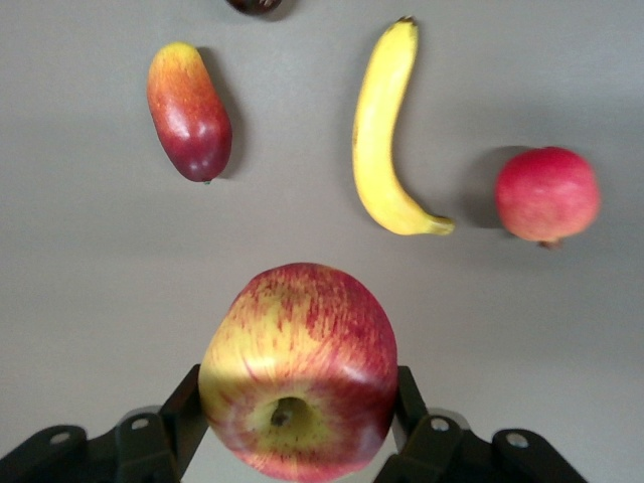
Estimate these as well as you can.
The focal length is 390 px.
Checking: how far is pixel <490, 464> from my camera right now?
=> around 0.101 meters
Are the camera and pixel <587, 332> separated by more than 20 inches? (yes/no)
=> no
